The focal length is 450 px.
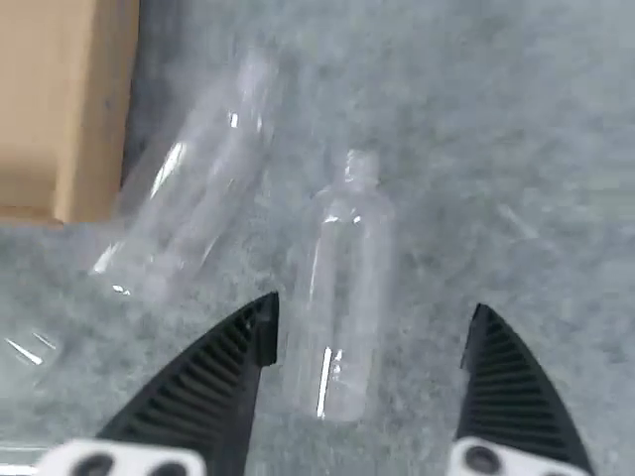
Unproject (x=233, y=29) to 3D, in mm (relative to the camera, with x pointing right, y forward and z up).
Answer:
(-43, 210, 98)

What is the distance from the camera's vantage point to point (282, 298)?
0.703ft

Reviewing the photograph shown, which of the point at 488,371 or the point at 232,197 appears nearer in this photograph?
the point at 488,371

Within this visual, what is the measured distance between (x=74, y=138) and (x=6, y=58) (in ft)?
0.299

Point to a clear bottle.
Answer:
(341, 297)

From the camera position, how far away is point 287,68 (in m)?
0.213

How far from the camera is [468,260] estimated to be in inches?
8.87

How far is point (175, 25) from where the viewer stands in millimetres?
207

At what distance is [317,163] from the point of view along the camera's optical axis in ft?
0.704

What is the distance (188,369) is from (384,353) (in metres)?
0.139

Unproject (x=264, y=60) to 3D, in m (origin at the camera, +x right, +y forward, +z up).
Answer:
(-0.029, 0.211, 0.084)

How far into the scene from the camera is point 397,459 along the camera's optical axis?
0.741 feet

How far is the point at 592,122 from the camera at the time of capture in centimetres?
23.1

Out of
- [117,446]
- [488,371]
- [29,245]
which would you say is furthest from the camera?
[29,245]

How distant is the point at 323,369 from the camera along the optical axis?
218 millimetres

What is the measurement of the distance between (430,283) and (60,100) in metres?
0.196

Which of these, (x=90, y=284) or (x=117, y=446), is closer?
(x=117, y=446)

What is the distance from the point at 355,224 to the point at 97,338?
130mm
